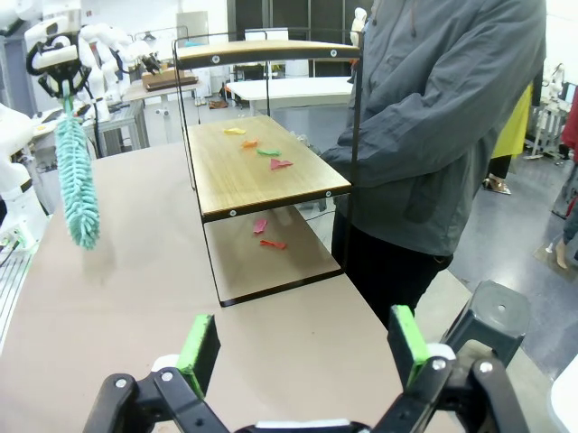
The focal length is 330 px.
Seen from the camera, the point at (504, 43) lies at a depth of 320 mm.
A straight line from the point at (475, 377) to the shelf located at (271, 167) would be 433 mm long.
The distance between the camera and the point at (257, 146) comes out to 564 mm.
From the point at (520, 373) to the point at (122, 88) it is 3575 mm.
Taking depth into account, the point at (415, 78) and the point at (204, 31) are 6268 mm apart.
